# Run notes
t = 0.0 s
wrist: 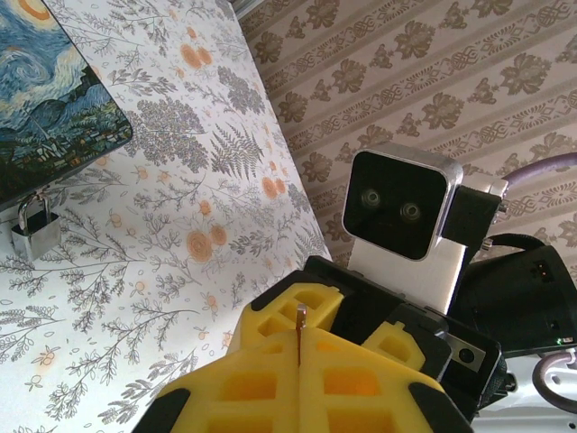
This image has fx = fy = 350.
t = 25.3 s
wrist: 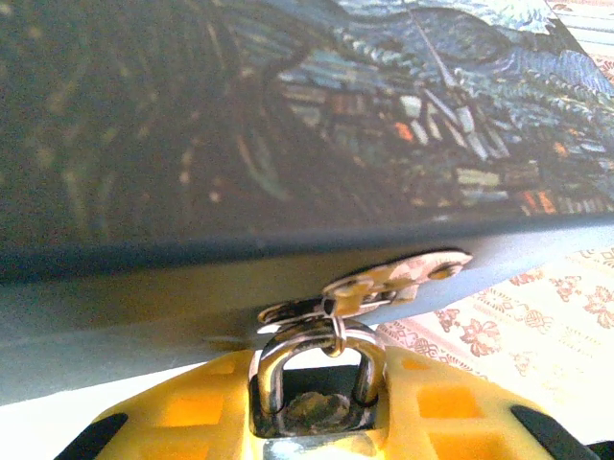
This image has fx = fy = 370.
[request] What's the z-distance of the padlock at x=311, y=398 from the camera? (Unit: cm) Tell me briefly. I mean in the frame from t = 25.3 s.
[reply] Depth: 7.2 centimeters.
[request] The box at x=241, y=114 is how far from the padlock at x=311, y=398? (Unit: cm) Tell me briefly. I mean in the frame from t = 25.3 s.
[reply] ~5.4 centimeters
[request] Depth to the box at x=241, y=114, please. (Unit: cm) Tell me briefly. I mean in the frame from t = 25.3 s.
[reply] Somewhere near 5.5 centimeters.
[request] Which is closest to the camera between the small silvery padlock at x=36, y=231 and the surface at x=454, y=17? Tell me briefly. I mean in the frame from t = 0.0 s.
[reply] Should be the small silvery padlock at x=36, y=231.
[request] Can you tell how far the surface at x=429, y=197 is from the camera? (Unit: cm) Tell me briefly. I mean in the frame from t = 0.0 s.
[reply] Close to 14.1 centimeters.
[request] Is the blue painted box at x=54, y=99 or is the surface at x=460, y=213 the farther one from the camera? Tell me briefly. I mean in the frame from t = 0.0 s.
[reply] It would be the blue painted box at x=54, y=99.
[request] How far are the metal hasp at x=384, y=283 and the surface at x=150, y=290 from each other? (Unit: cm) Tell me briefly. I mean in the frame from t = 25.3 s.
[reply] Around 3.7 centimeters.
